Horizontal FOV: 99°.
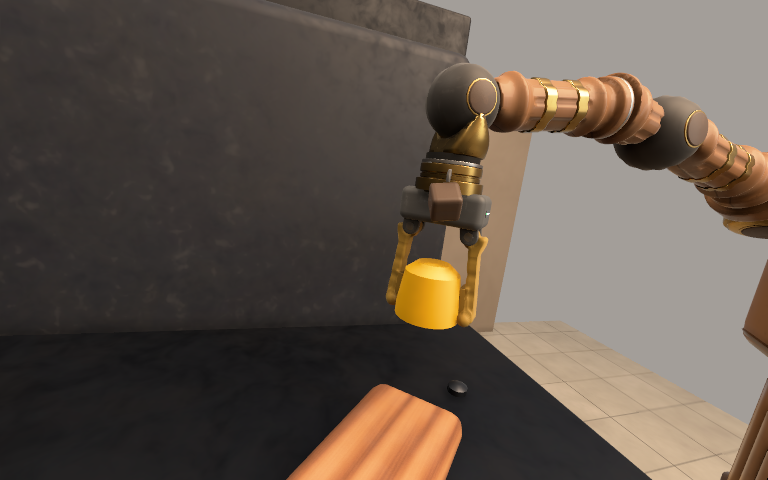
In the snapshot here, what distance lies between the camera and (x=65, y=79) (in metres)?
0.555

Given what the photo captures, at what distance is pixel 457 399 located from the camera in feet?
1.920

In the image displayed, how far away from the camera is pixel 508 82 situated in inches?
12.61

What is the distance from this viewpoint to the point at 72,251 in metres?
0.610

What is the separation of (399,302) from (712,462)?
2.103 metres

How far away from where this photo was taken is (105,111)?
0.580 m

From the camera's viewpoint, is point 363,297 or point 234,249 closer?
point 234,249

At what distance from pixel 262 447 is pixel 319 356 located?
234 mm

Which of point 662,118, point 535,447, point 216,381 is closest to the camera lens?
point 662,118

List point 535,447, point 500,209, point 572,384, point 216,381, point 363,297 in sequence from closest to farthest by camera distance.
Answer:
point 535,447
point 216,381
point 363,297
point 572,384
point 500,209

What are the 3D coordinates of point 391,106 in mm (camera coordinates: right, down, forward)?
(17, -297, 730)

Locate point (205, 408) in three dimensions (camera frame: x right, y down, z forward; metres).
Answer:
(-0.268, 0.253, 0.493)

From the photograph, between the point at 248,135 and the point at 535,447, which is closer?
the point at 535,447

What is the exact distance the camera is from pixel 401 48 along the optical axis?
711mm

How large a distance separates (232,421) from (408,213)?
0.402m

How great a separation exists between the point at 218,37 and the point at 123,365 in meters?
0.609

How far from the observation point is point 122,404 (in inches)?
18.93

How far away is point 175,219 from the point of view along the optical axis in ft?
2.132

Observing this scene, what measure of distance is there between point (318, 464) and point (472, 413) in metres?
0.294

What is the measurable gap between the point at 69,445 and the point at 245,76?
0.625 metres

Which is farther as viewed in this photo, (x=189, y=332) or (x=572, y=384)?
(x=572, y=384)

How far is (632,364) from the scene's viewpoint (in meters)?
2.336

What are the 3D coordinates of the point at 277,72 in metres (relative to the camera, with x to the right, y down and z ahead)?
(-0.210, -0.331, 0.648)
